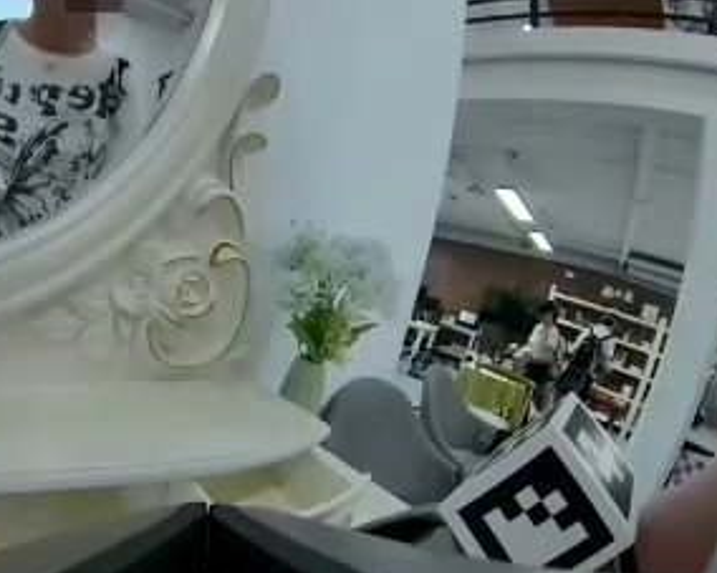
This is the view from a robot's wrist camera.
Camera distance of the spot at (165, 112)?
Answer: 27.7 centimeters.
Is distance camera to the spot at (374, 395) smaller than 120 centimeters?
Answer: Yes.
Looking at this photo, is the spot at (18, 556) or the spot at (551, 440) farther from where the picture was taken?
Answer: The spot at (551, 440).
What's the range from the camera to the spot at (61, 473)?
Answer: 16.1 centimeters.
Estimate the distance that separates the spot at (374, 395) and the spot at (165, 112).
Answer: 67.8 centimeters.
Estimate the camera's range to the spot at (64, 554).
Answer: 5.2 centimeters.
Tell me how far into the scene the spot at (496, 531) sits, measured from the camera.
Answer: 16.5 centimeters.
